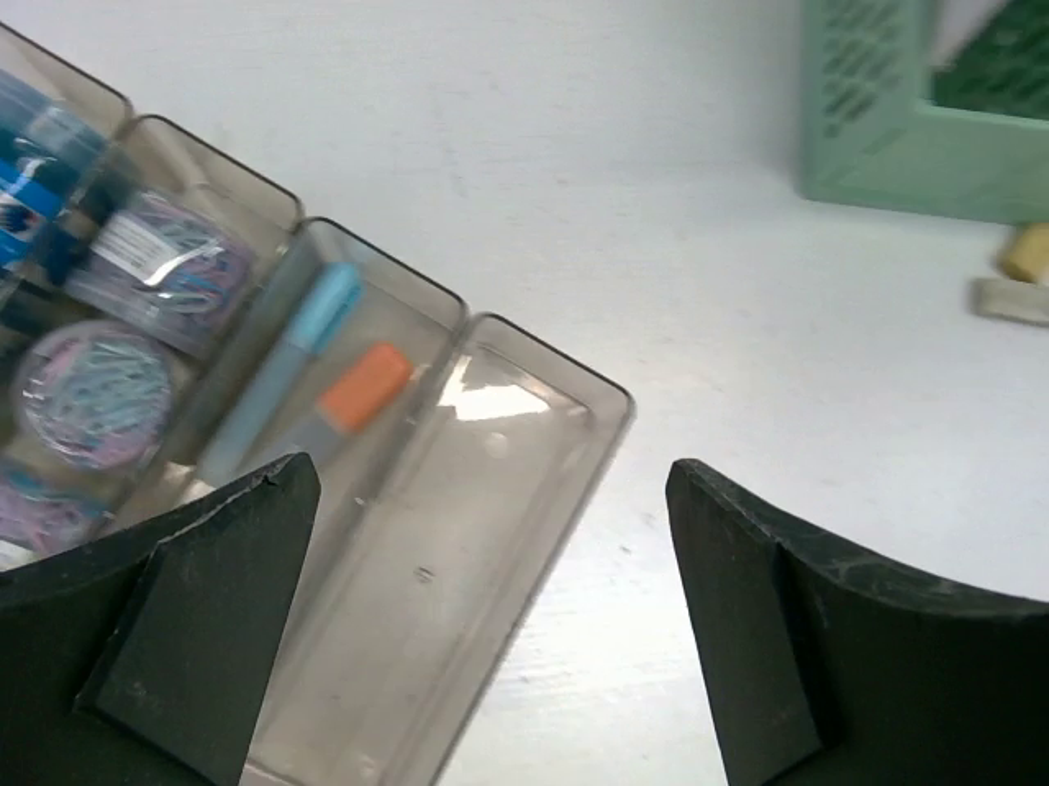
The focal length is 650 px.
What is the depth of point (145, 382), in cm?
25.7
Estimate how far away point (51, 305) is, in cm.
27.0
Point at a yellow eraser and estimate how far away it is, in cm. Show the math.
Pixel: (1025, 262)
Edges: (1024, 228), (1024, 280)
Span in the image = 280 - 228 = 52 px
True span ≈ 3.0 cm
Distance from the camera = focal length * true span / span in the image = 650 * 3.0 / 52 = 37.5 cm
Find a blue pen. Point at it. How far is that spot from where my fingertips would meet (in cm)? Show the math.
Where the fingertips would meet: at (489, 471), depth ≈ 14.9 cm
Blue pen: at (333, 295), depth ≈ 29.7 cm
Ahead = object depth - fingertip depth = 29.7 - 14.9 = 14.8 cm
Right of the fingertips ≈ -7.7 cm
Down from the fingertips ≈ -6.5 cm
Straight-line distance = sqrt(ahead^2 + right^2 + down^2) = sqrt(14.8^2 + (-7.7)^2 + (-6.5)^2) = 17.9 cm
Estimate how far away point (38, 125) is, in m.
0.249
